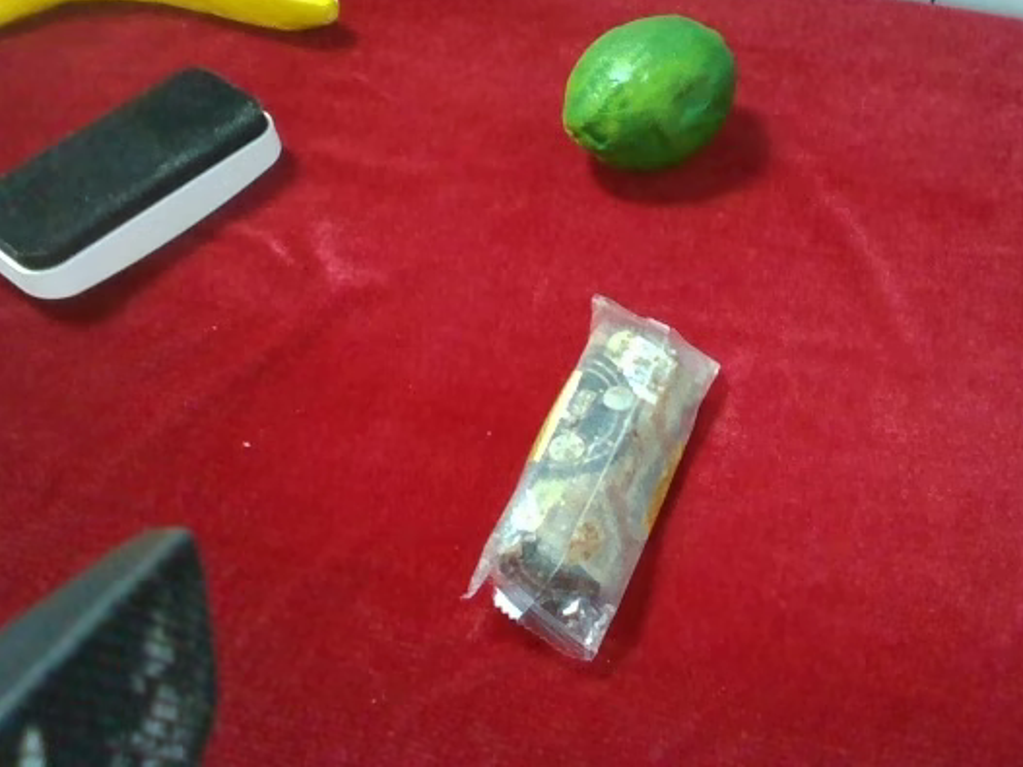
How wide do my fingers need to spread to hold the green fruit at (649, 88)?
about 76 millimeters
